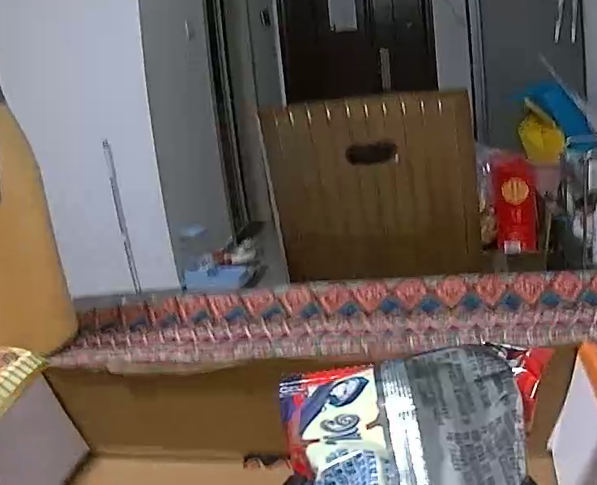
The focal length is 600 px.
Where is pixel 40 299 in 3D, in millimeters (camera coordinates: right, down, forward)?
(-255, 46, 554)

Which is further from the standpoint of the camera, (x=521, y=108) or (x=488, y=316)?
(x=521, y=108)

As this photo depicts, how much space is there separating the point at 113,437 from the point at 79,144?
8.932 feet

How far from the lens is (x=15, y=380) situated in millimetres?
245

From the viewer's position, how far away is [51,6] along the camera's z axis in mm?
2652

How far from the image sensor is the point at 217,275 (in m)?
2.880

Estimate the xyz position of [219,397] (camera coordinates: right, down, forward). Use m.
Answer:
(-0.046, 0.085, 0.330)

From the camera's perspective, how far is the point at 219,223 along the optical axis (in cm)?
350.7

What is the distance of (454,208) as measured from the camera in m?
1.096

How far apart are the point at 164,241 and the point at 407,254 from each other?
1965mm

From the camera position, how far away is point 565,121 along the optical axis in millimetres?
2364

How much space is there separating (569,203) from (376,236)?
113.6 centimetres

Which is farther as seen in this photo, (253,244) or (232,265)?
(253,244)

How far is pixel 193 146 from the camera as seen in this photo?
3209mm

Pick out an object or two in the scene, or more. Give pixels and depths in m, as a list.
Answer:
- open cardboard box [151, 411]: 0.345 m

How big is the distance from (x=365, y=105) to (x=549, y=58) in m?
1.998

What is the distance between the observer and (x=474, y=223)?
110.1cm

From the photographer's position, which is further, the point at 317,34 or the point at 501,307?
the point at 317,34
